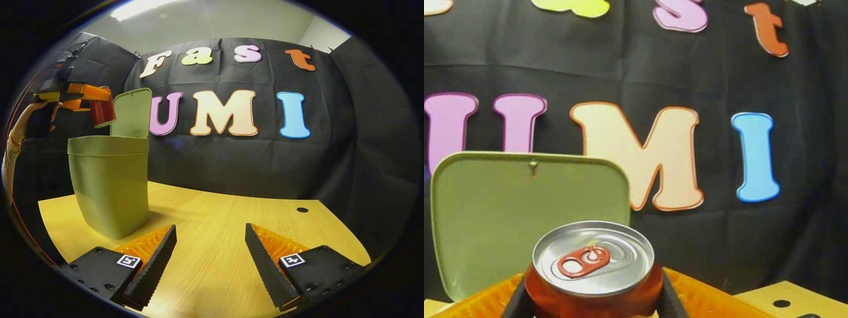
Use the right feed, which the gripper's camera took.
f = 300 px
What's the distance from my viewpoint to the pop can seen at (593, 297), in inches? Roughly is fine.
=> Approximately 3 in
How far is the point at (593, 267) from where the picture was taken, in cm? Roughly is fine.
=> Approximately 10 cm
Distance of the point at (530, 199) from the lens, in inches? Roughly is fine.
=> Approximately 9 in
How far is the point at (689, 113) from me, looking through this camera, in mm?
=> Approximately 733 mm
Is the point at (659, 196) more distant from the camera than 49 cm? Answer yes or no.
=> Yes
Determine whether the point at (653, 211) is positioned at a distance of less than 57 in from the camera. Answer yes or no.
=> Yes
